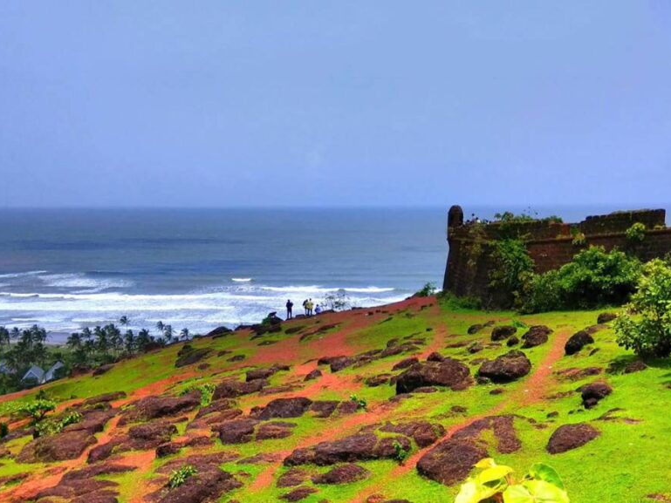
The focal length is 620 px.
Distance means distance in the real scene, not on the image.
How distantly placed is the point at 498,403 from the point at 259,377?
10.5 metres

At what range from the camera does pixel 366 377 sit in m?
19.6

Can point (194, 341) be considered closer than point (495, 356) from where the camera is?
No

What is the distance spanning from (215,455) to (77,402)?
615 inches

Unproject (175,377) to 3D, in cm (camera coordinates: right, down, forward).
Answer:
(-728, 577, 2829)

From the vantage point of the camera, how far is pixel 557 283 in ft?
83.9

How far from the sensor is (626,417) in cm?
1103

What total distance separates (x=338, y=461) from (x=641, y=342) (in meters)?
7.32

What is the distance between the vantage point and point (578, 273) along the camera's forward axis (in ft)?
80.9

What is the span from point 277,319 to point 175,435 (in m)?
26.3

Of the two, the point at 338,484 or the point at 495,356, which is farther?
the point at 495,356

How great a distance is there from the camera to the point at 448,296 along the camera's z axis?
33925 mm

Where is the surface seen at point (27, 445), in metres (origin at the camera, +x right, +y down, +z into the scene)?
(-9.13, 5.75, 18.48)

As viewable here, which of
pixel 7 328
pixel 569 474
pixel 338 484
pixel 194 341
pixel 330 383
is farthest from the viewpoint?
pixel 7 328

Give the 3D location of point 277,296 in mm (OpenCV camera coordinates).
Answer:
(-7549, 5883, 80022)

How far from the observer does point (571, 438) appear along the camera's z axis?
10608 mm

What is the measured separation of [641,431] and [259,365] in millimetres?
18478

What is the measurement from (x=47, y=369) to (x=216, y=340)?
18.4 metres

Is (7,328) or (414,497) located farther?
(7,328)

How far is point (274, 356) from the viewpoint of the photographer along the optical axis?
28.7 m

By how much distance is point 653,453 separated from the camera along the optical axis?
9.31 metres

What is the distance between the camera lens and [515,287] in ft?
93.0

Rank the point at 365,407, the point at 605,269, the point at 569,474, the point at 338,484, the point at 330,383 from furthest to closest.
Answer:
the point at 605,269 → the point at 330,383 → the point at 365,407 → the point at 338,484 → the point at 569,474
